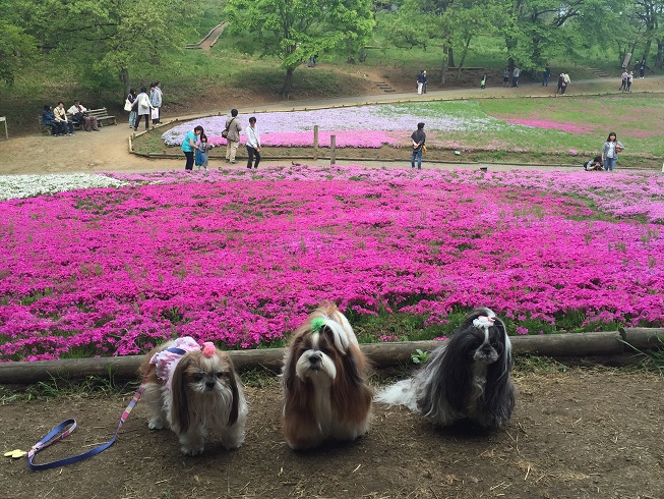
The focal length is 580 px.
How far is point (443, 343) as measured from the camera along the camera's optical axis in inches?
230

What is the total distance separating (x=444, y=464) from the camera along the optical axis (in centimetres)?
502

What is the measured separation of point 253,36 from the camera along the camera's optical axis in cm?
4475

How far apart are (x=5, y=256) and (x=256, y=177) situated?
8.98m

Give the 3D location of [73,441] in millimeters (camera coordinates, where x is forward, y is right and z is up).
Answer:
(5633, -2495, -1852)

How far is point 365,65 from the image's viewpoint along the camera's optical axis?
176 ft

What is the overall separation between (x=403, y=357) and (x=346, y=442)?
168 cm

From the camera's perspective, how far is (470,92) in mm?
48875

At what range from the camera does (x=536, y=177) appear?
62.4ft

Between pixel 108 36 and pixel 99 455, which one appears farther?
pixel 108 36

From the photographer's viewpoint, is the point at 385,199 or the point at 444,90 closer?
the point at 385,199

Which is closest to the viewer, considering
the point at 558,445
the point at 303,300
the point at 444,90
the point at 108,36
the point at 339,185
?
the point at 558,445

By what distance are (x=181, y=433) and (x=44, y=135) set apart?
2875 centimetres

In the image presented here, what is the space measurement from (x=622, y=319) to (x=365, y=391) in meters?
4.41

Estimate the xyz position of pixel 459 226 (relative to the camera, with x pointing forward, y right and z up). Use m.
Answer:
(12.34, 2.69, 0.48)

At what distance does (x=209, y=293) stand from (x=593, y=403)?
5375mm

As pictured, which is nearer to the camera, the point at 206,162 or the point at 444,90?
the point at 206,162

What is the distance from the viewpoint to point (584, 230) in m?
12.0

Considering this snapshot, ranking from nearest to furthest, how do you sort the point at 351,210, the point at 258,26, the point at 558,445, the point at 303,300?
the point at 558,445 < the point at 303,300 < the point at 351,210 < the point at 258,26

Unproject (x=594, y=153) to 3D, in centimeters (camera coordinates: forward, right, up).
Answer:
(2869, 1291, 473)

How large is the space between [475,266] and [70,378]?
6480 millimetres

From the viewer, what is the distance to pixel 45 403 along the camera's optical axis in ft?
20.9

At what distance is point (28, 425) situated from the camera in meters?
5.92
